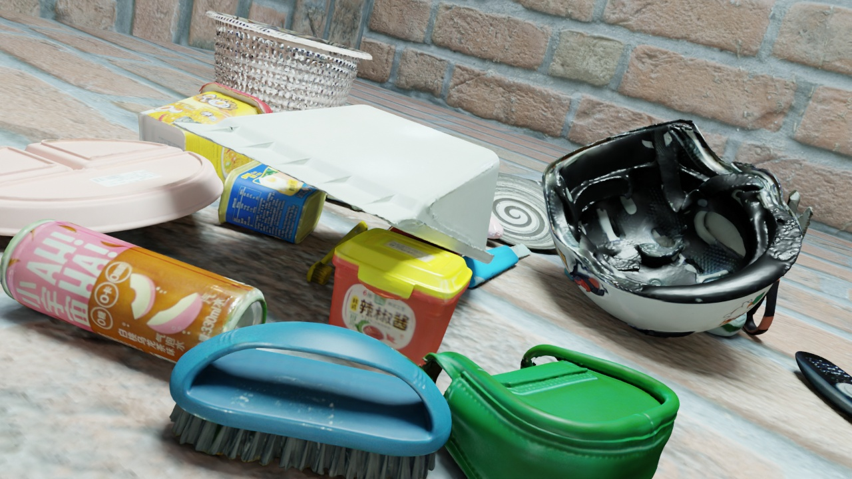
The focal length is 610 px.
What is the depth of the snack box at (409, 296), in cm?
44.4
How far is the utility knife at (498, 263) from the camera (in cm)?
72.1
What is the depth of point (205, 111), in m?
0.65
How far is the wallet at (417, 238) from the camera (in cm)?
70.3
